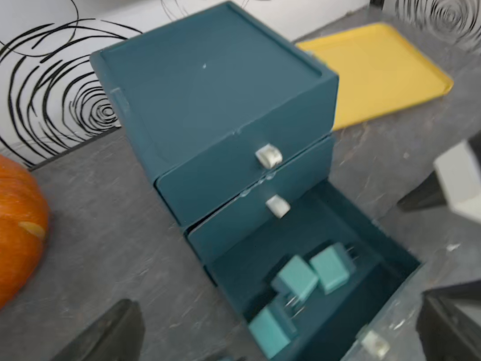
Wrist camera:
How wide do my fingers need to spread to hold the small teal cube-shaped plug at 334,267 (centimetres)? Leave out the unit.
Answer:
4.6
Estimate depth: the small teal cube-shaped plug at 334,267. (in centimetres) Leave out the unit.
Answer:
36.4
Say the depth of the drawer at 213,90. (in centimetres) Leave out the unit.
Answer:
28.2
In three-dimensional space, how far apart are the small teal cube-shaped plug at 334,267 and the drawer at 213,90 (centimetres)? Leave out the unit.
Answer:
24.2
